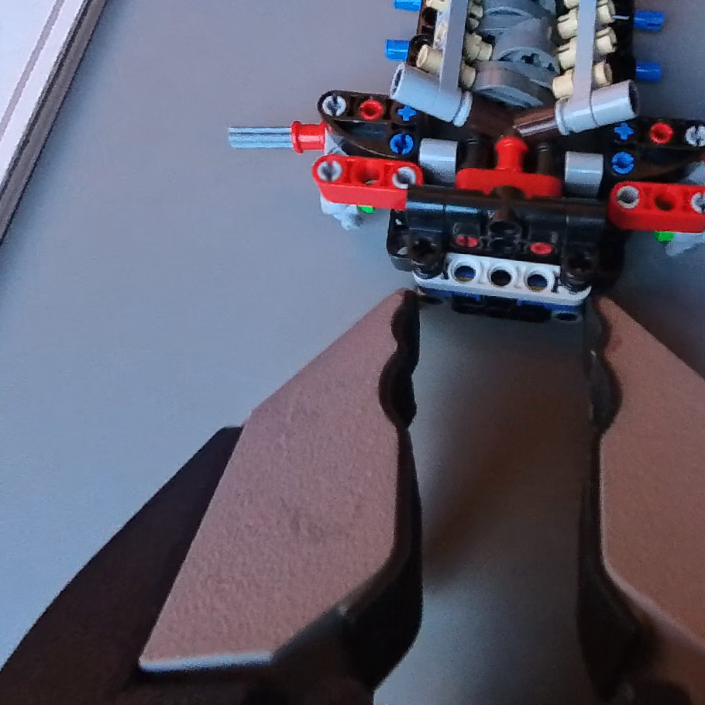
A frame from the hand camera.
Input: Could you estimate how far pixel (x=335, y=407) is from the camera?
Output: 4.0 inches.
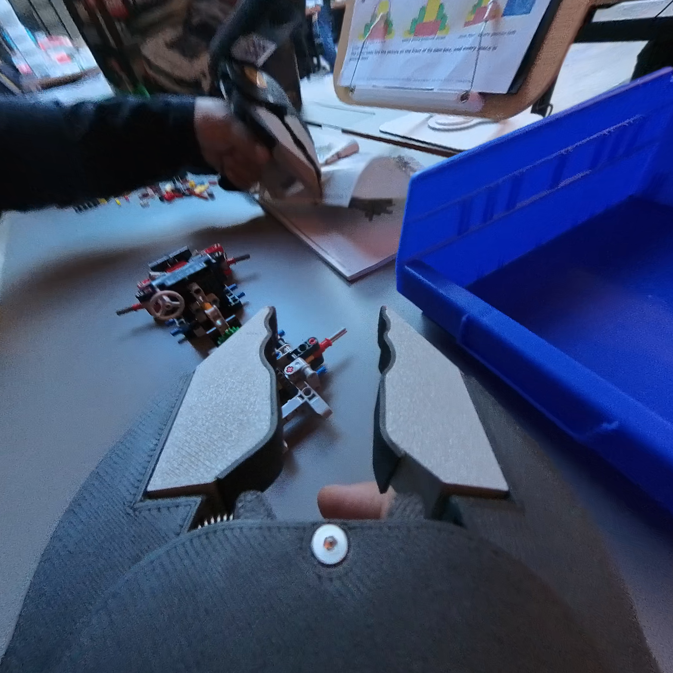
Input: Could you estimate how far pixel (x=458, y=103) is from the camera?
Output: 14.4 inches.
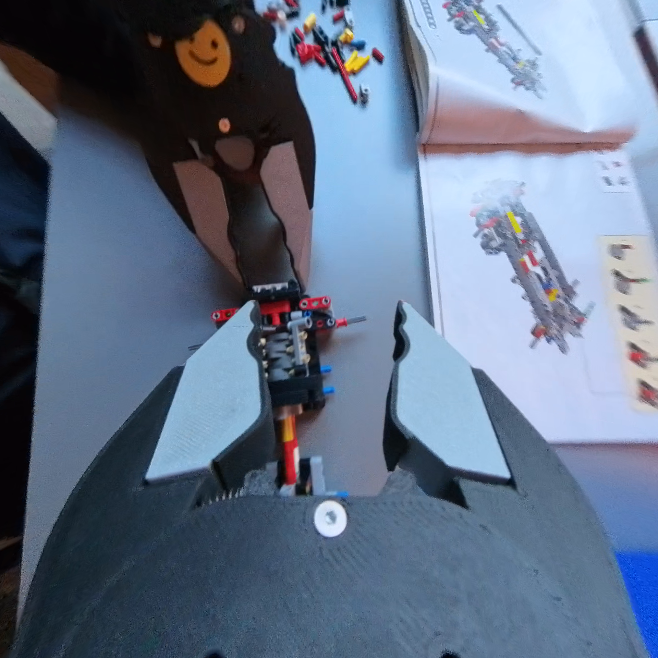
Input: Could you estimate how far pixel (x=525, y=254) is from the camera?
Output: 9.2 inches.
